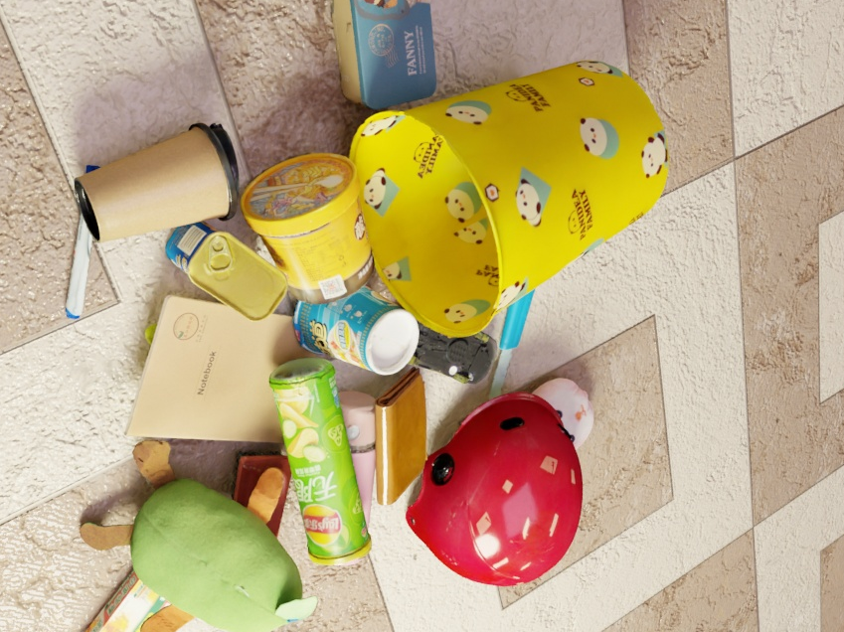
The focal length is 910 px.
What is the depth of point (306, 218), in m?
0.853
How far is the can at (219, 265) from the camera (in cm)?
88.8
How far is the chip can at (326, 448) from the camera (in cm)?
97.8
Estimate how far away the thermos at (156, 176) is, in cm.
82.7
